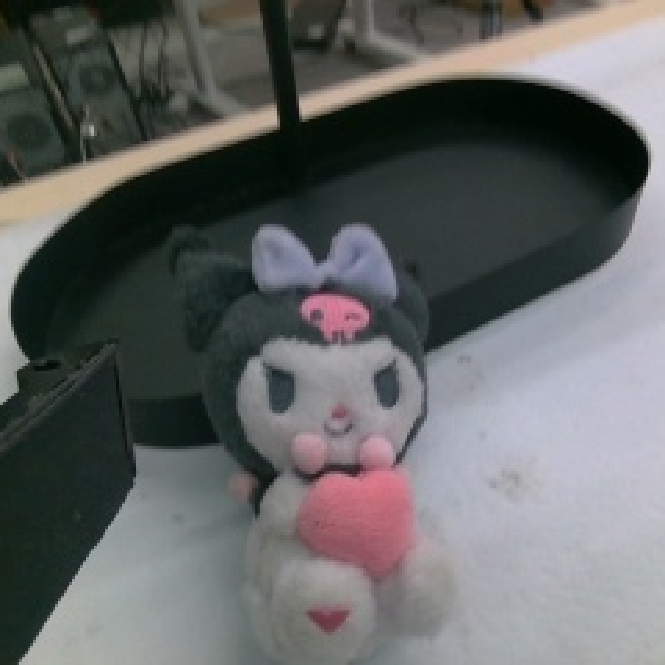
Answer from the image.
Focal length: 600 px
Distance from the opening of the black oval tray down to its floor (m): 0.028 m
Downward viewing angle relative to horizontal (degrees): 46°
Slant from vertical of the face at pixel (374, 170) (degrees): 85°
